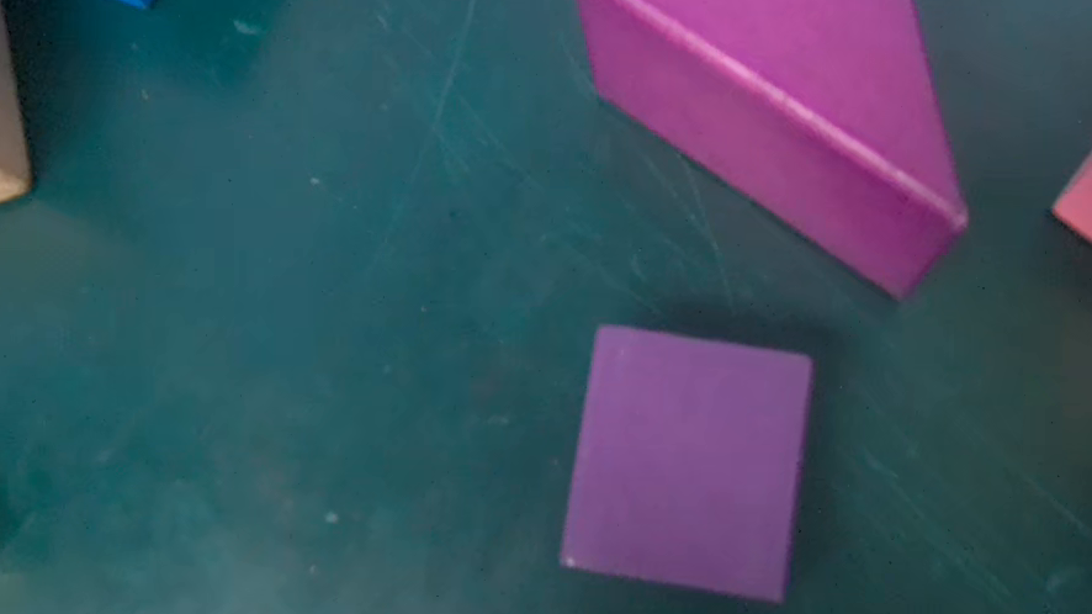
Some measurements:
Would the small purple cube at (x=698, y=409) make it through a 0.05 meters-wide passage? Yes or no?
yes
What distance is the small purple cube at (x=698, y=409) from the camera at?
0.110 meters
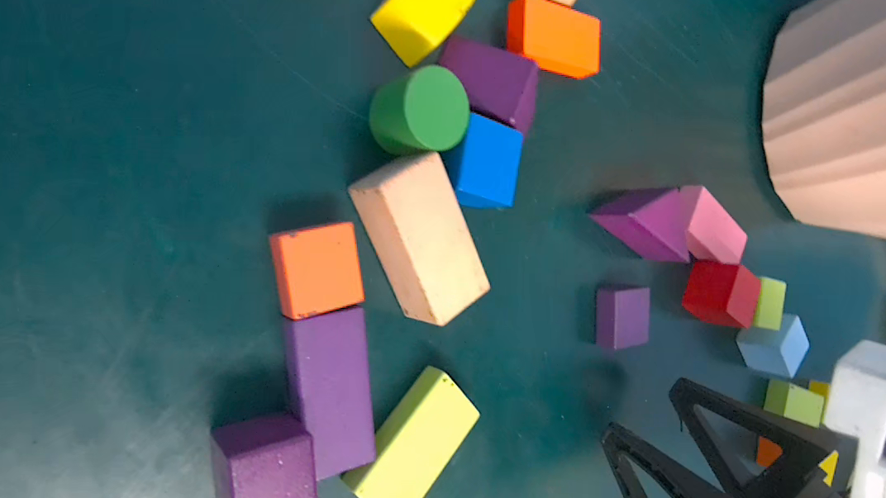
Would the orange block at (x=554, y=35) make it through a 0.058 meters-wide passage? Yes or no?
yes
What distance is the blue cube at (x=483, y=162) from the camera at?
0.227 meters
